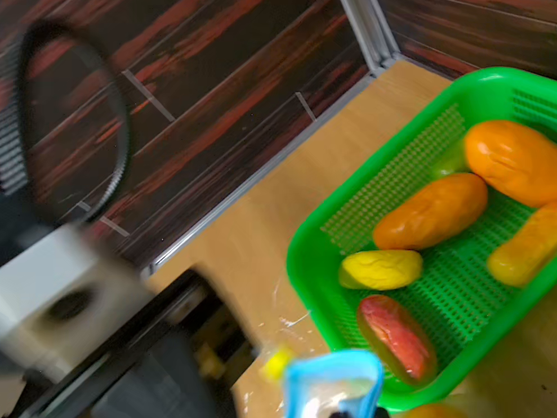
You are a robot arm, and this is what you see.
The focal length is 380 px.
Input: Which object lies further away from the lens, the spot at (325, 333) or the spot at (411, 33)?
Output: The spot at (411, 33).
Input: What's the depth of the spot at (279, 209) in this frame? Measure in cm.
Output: Approx. 69.9 cm.
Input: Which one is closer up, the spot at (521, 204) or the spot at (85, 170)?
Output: The spot at (521, 204).
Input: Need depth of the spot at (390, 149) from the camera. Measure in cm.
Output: Approx. 48.2 cm.
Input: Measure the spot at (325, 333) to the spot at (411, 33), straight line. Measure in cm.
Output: Approx. 54.8 cm.
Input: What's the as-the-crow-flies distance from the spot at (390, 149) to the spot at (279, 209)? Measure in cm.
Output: Approx. 27.0 cm.
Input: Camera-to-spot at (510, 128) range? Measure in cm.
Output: Approx. 39.0 cm.
